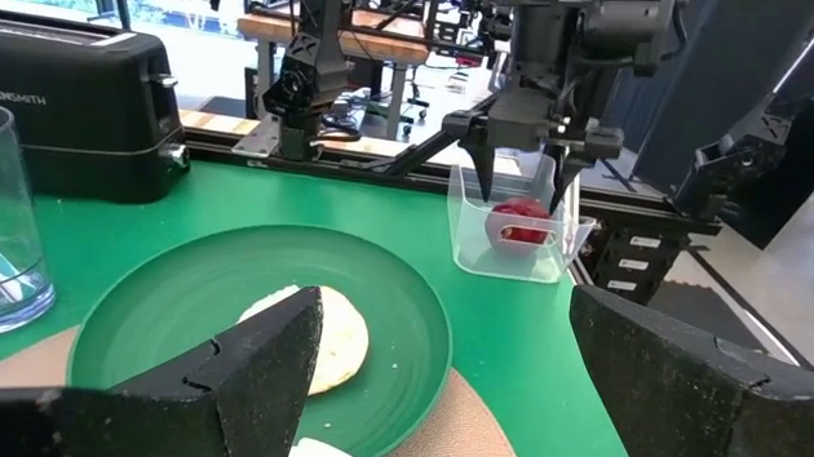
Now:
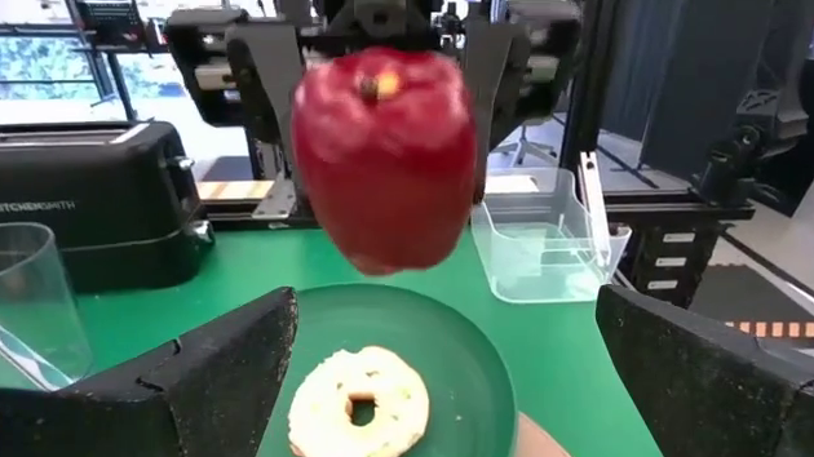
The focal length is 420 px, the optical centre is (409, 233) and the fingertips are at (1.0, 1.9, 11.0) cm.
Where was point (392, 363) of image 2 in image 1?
[340, 305]
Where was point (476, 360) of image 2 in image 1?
[422, 316]
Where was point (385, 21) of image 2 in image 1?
out of view
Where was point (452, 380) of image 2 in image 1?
[396, 332]
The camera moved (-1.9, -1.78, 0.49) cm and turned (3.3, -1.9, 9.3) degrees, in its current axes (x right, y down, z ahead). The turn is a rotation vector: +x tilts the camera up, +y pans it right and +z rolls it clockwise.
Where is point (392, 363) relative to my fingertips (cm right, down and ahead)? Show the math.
In image 1: (340, 305)
Lens distortion: small
Corrected for the turn = (340, 305) rotated by (-3.3, 1.9, -9.3) degrees = (368, 339)
Disparity in x = 368 − 392 = -24 px
Pixels from centre = 368 − 409 = -41 px
Depth = (focal length × move right − pixels from centre × move ahead) / disparity = (420 × (-1.9) − (-41) × 0.49) / (-24) = (-798 − (-20.09)) / (-24) = -777.91 / (-24) = 32.4 cm
Right of the camera = (x − centre x) × depth / focal length = (392 − 409) × 32.4 / 420 = -1.3 cm
Down from the camera = (y − centre y) × depth / focal length = (363 − 233) × 32.4 / 420 = 10.0 cm
Offset = (right, down, depth) − fingertips = (-1.3, 10.0, 32.4) − (1.0, 1.9, 11.0) = (-2.3, 8.1, 21.4) cm
Would closing now pinch that exact spot? no
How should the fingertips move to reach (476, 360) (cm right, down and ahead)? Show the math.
In image 1: (422, 316)
Lens distortion: small
Corrected for the turn = (422, 316) rotated by (-3.3, 1.9, -9.3) degrees = (452, 337)
Disparity in x = 452 − 476 = -24 px
Pixels from centre = 452 − 409 = 43 px
Depth = (focal length × move right − pixels from centre × move ahead) / disparity = (420 × (-1.9) − 43 × 0.49) / (-24) = (-798 − 21.07) / (-24) = -819.07 / (-24) = 34.1 cm
Right of the camera = (x − centre x) × depth / focal length = (476 − 409) × 34.1 / 420 = 5.4 cm
Down from the camera = (y − centre y) × depth / focal length = (360 − 233) × 34.1 / 420 = 10.3 cm
Offset = (right, down, depth) − fingertips = (5.4, 10.3, 34.1) − (1.0, 1.9, 11.0) = (4.4, 8.4, 23.1) cm
Would closing now pinch that exact spot? no
